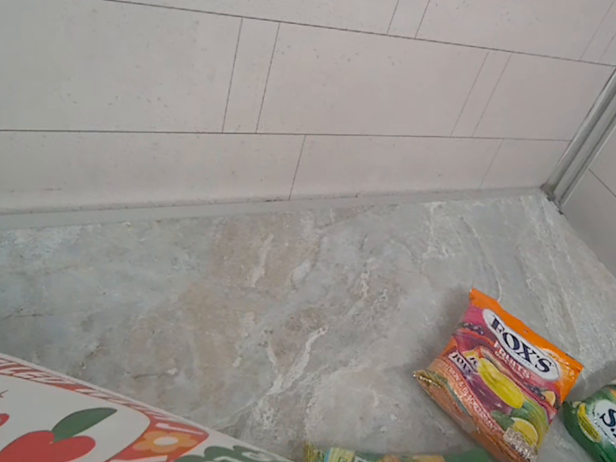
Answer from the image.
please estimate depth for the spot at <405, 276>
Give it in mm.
639 mm

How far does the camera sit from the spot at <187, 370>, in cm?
49.2 cm

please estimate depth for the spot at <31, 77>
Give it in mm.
510 mm

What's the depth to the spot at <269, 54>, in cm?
57.4 cm

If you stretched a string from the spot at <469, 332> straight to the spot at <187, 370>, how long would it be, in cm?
27.5 cm

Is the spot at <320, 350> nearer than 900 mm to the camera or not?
yes

